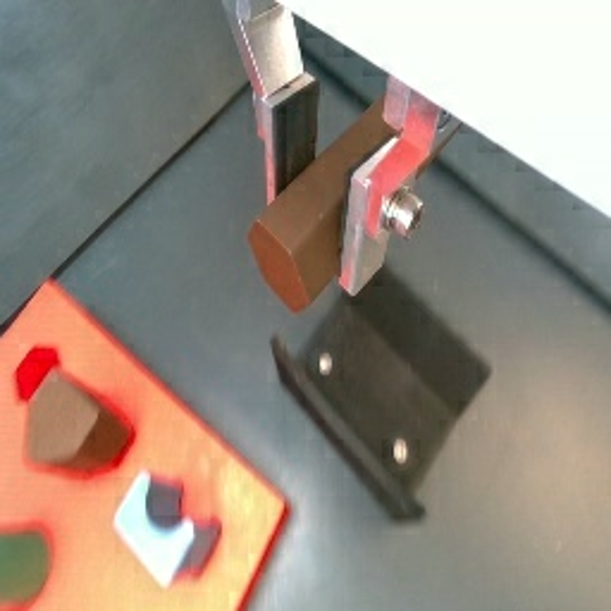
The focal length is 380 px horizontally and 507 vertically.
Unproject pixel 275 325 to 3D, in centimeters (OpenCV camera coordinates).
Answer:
(-2.0, 1.1, 32.7)

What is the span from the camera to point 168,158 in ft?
1.25

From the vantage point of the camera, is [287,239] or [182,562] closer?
[287,239]

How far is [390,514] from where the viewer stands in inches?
10.52

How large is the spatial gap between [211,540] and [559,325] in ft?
1.00

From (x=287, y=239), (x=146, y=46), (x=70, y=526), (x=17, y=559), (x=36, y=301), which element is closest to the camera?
(x=287, y=239)

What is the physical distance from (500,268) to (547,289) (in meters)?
0.04

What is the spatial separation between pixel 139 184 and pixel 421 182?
0.28 metres

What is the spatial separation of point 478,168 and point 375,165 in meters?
0.28

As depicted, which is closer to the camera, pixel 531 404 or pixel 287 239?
pixel 287 239

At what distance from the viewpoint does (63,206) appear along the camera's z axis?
1.118ft

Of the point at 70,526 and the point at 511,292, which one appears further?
the point at 511,292

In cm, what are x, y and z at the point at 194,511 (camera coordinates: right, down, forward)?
(-6.6, 9.7, 23.7)

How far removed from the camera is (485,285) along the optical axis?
33.0cm

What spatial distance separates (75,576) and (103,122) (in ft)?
0.93

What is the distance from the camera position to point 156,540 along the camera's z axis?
186 millimetres

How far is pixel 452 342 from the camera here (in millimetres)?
279

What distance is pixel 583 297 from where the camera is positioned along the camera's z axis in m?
0.32

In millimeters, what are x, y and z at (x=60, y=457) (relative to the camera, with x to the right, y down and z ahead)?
(-129, 61, 201)

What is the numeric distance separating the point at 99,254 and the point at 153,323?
84mm

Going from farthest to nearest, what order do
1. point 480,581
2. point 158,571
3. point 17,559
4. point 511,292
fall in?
point 511,292 > point 480,581 > point 17,559 > point 158,571

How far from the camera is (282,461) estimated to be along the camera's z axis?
0.29m

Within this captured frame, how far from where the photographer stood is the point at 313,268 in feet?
0.44
